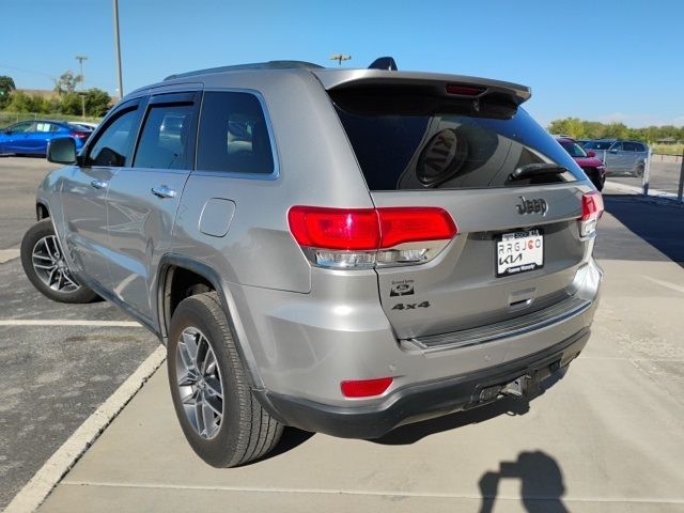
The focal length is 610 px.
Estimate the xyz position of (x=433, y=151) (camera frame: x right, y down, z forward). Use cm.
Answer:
(38, -43, 250)

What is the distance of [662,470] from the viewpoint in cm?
301

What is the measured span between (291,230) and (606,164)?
24.7 metres

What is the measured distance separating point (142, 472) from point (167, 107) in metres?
1.96

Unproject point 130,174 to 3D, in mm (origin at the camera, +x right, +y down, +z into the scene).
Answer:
(-1244, -482, 3582)

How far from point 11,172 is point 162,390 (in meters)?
16.9

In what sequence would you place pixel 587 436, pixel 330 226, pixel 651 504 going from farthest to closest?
pixel 587 436 → pixel 651 504 → pixel 330 226

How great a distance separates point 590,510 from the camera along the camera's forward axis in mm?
2699

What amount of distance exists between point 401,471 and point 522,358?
84 cm

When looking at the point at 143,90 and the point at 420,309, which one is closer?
the point at 420,309

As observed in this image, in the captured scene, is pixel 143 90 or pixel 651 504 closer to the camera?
pixel 651 504

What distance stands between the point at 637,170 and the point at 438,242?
24.8 metres

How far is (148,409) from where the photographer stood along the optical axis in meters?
3.51

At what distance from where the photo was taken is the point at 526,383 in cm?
269

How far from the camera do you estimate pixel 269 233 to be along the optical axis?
7.71ft

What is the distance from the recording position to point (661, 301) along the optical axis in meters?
5.89

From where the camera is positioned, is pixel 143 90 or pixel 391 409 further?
pixel 143 90

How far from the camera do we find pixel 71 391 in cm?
371

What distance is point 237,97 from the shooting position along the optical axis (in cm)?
285

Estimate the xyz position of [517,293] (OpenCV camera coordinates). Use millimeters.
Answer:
(769, 161, 2658)

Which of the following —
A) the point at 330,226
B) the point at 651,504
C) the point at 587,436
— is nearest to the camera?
the point at 330,226

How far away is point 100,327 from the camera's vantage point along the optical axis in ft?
15.9

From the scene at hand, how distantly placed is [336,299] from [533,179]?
116cm
